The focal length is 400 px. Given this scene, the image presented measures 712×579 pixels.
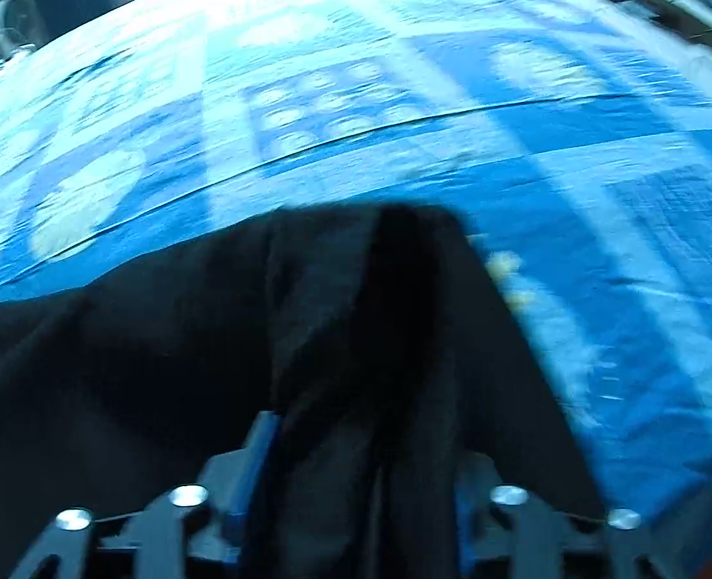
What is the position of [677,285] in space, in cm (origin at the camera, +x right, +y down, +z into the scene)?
(20.6, -0.8, 19.6)

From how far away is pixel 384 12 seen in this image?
47.4 cm

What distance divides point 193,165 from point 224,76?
6.75 inches

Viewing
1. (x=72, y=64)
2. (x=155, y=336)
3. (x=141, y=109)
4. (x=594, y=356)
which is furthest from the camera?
(x=72, y=64)

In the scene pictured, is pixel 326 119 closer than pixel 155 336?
No

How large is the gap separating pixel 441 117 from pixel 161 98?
314mm

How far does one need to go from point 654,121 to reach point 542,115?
0.149 meters

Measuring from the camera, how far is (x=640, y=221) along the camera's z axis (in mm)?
226

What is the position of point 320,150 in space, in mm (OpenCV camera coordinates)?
(-26, -103, 283)

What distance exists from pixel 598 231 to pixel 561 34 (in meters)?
0.404

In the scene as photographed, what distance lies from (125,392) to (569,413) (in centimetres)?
19.2

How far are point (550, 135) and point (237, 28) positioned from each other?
48.8cm

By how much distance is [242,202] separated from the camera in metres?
0.260

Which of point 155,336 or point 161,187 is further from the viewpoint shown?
point 161,187

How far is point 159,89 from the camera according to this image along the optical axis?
40.2 cm

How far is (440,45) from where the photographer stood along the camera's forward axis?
387 millimetres

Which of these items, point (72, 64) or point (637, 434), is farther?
point (72, 64)

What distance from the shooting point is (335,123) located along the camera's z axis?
0.992 feet

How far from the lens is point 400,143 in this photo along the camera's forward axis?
279mm

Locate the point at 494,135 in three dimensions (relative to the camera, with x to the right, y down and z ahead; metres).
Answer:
(0.106, -0.120, 0.281)

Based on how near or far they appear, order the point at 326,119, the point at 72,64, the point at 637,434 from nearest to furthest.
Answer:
the point at 637,434 < the point at 326,119 < the point at 72,64

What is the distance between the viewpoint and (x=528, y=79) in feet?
1.106

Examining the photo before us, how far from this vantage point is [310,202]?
0.253 meters
